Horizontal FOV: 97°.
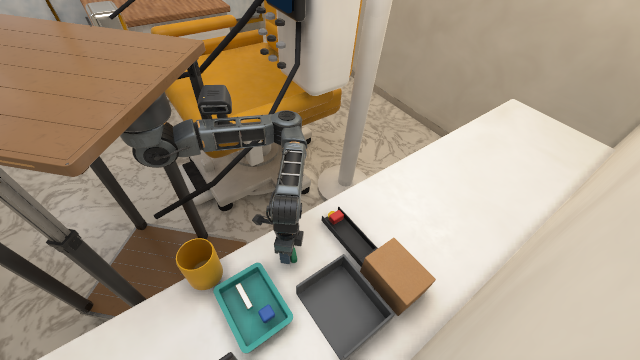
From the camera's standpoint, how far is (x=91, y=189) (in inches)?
85.88

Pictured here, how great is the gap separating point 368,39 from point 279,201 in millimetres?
1106

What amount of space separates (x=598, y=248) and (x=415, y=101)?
3011 millimetres

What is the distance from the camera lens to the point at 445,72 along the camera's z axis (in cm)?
259.3

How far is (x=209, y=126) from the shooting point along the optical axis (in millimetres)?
871

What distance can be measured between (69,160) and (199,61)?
5.823ft

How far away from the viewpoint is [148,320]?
0.74 m

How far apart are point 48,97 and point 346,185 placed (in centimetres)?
180.6

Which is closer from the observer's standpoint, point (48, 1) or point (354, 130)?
point (354, 130)

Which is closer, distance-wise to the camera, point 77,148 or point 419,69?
point 77,148

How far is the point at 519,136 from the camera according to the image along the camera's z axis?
4.533ft

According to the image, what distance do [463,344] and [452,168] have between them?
977mm

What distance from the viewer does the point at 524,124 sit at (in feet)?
4.77

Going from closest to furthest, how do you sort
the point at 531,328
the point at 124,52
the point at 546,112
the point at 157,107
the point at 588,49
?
the point at 531,328 → the point at 157,107 → the point at 124,52 → the point at 588,49 → the point at 546,112

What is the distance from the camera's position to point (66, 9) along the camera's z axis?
3.03 metres

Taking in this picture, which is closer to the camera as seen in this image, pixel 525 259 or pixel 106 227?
pixel 525 259

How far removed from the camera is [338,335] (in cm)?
73.9

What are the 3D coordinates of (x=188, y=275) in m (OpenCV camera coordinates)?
(-0.336, 0.244, 0.722)

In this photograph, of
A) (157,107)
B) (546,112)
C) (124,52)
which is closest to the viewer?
(157,107)

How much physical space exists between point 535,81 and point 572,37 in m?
0.32

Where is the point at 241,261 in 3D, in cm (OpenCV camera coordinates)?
(-24.0, 24.9, 86.3)

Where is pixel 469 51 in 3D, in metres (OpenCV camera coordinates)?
(1.241, -1.067, 2.349)

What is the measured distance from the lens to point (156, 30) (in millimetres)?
1948
